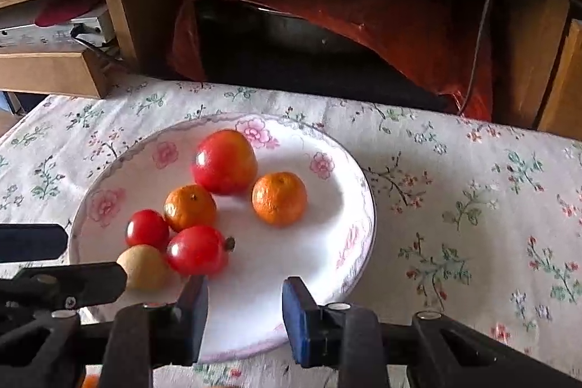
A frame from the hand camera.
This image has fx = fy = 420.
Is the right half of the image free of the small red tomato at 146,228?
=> Yes.
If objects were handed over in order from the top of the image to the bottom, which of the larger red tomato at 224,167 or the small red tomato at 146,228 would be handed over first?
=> The larger red tomato.
